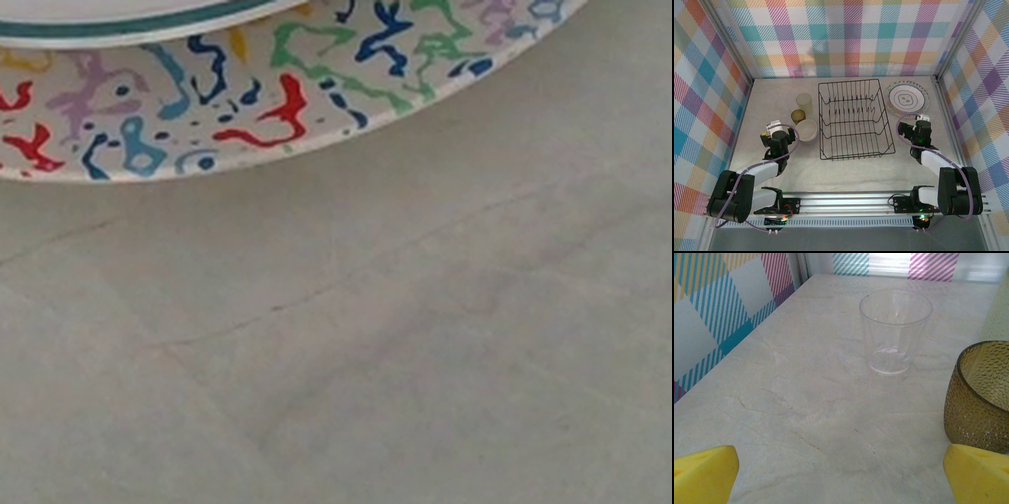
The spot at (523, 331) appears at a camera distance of 18.7 cm.
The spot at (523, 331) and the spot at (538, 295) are 0.8 cm apart.
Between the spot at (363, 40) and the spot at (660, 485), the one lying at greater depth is the spot at (363, 40).
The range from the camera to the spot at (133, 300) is 19.6 cm.
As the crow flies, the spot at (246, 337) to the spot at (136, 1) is 7.2 cm.
